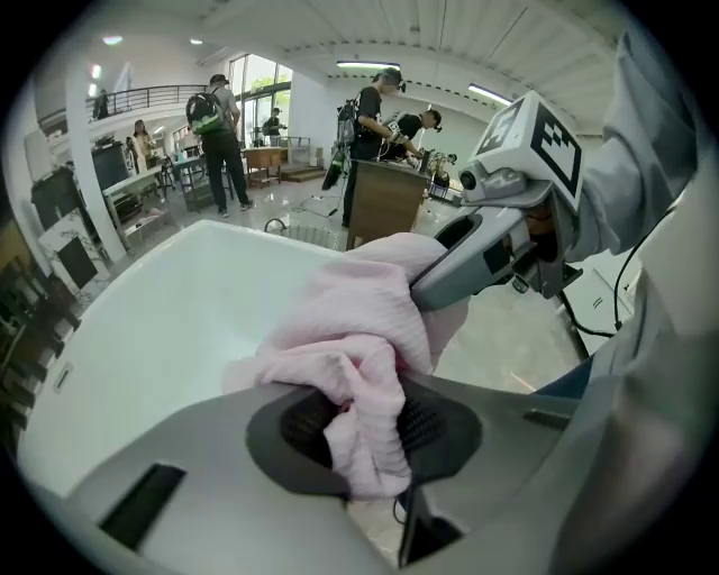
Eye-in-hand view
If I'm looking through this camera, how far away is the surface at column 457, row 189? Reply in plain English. The camera is separated from the surface at column 457, row 189 by 424.5 cm.
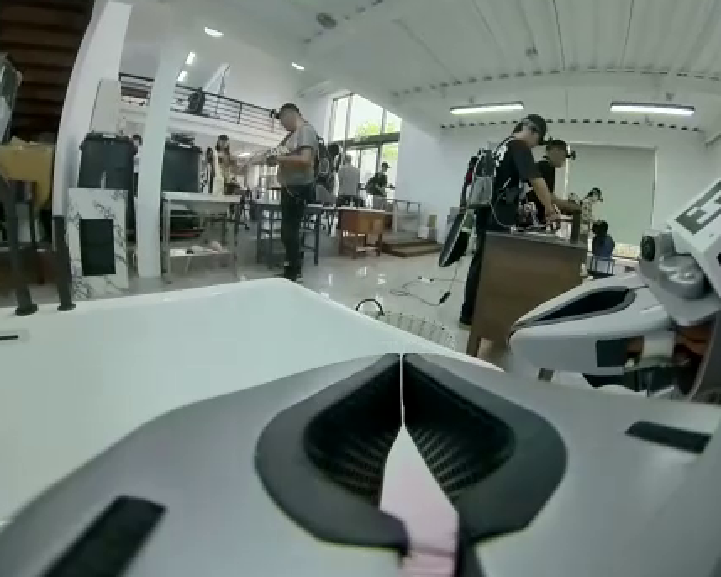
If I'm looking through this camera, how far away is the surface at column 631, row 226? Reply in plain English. The camera is separated from the surface at column 631, row 226 by 303.8 cm.
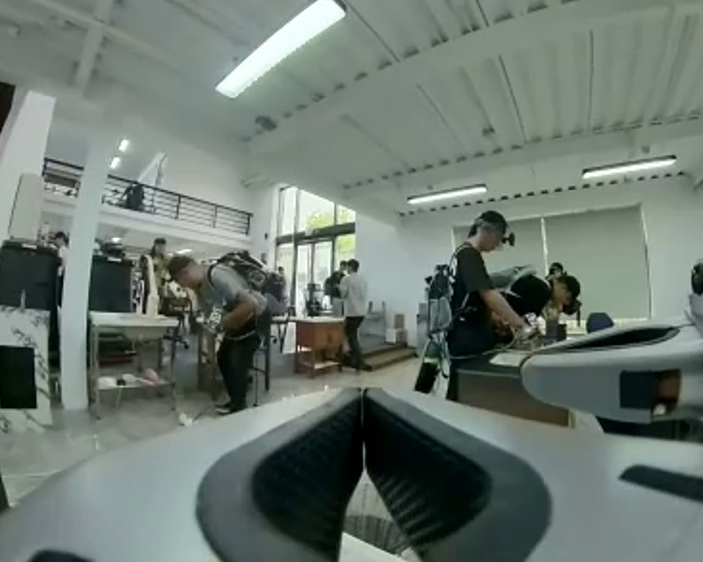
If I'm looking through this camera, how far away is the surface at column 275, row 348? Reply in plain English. The camera is separated from the surface at column 275, row 348 by 406.6 cm.
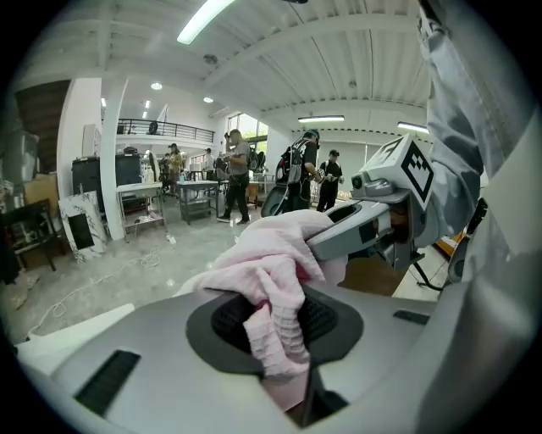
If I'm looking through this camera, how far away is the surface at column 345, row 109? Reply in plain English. The camera is separated from the surface at column 345, row 109 by 206.9 cm.
